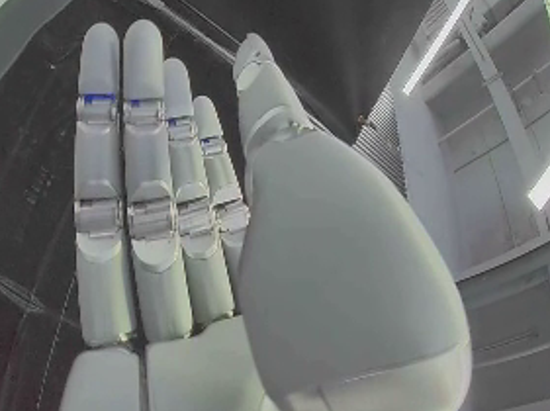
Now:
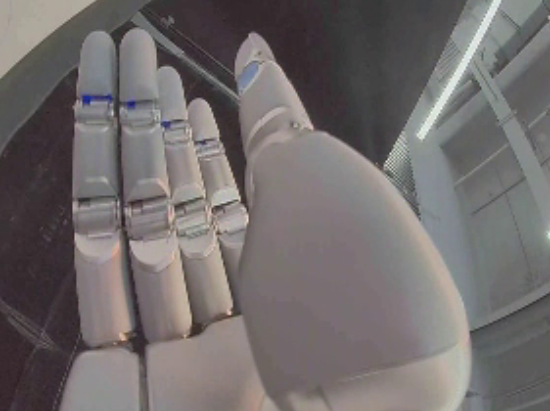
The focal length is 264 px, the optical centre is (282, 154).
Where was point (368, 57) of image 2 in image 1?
[353, 9]
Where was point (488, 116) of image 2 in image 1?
[474, 75]
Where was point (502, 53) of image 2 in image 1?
[490, 14]
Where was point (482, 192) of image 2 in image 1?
[465, 150]
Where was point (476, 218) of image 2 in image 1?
[459, 175]
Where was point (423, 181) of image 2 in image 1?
[408, 135]
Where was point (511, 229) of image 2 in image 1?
[493, 189]
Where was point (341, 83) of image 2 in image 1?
[325, 34]
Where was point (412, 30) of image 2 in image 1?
out of view
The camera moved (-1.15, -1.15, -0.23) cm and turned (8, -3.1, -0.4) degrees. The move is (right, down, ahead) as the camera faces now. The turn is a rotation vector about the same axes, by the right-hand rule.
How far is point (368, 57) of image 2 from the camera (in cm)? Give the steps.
In image 1: (353, 9)
Lens distortion: too large to triangulate
Depth by eye ≈ 122.7 cm
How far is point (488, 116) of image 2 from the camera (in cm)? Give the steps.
In image 1: (474, 75)
Lens distortion: too large to triangulate
Depth by eye ≈ 245.0 cm
